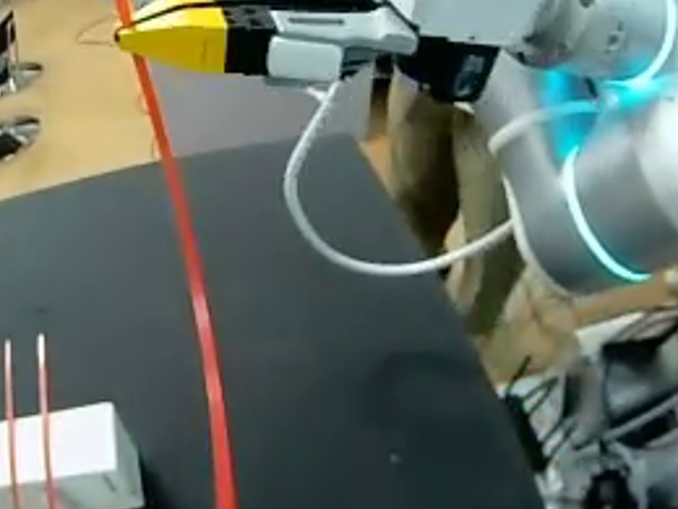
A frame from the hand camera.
Judge whether pixel (x=522, y=413) lies more than 680 millimetres away from the camera. Return a boolean.
=> true
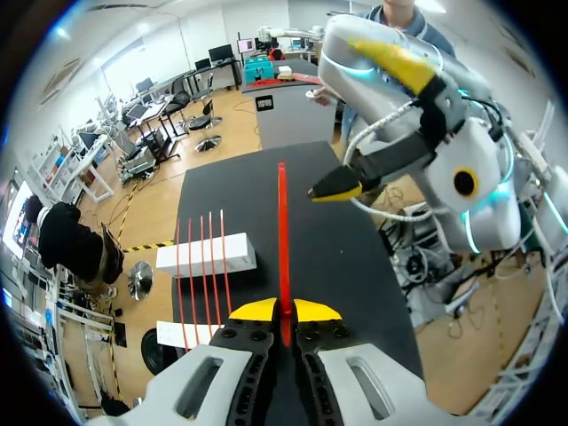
Judge whether pixel (x=409, y=216) lies more than 700 millimetres away from the camera. Return a boolean.
=> true
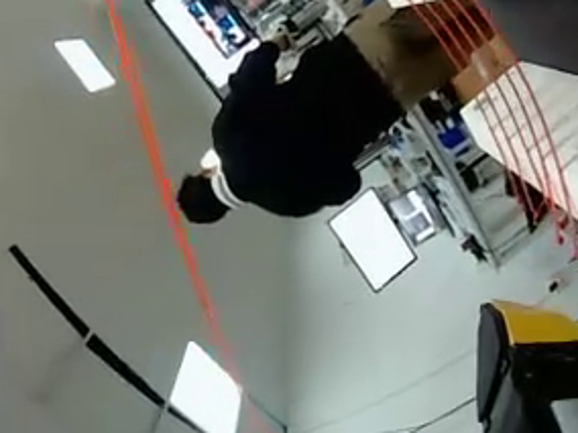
Judge whether pixel (x=55, y=423) lies more than 1000 millimetres away from the camera. Return a boolean.
=> true
